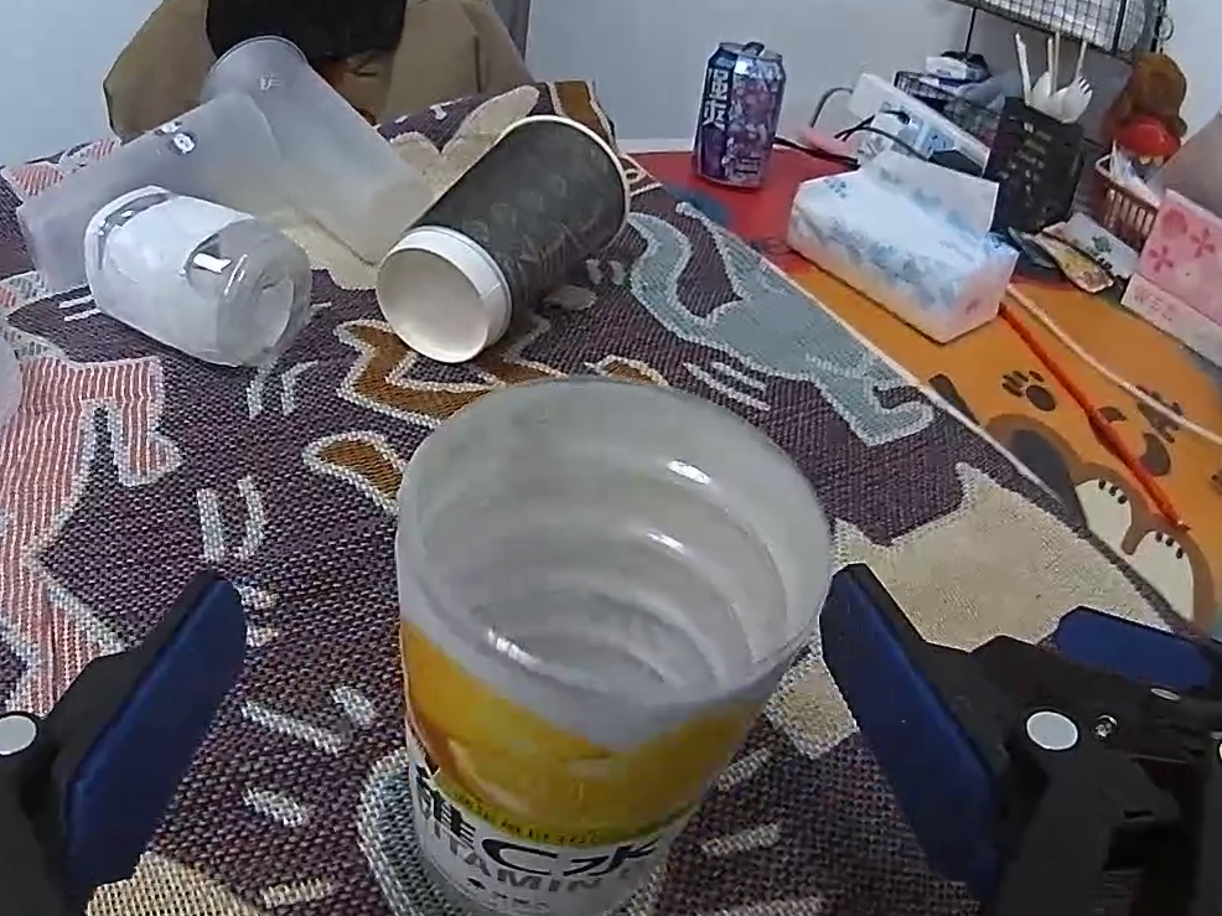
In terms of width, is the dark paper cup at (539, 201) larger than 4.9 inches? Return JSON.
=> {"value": false}
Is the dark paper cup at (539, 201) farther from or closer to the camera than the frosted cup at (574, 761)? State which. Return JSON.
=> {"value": "farther"}
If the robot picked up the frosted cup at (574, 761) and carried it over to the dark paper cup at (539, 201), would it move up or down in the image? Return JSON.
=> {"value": "up"}
